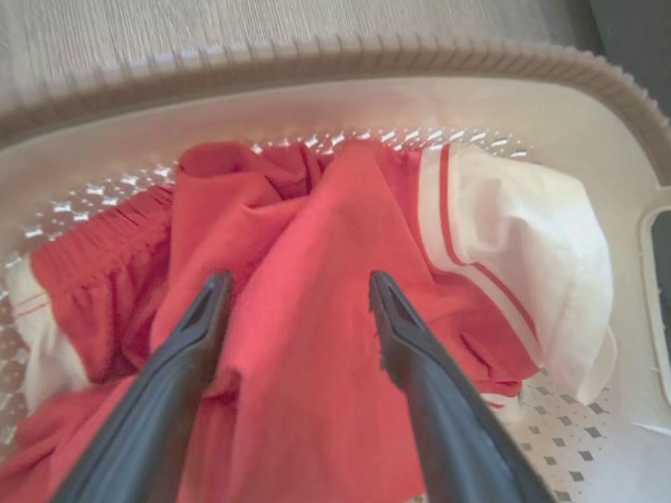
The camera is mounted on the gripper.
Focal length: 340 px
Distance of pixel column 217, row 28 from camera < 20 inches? Yes.
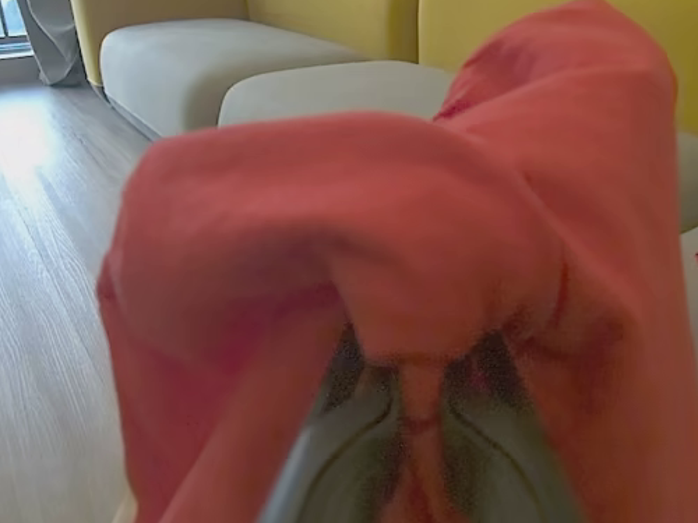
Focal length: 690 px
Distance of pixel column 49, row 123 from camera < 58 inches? No.
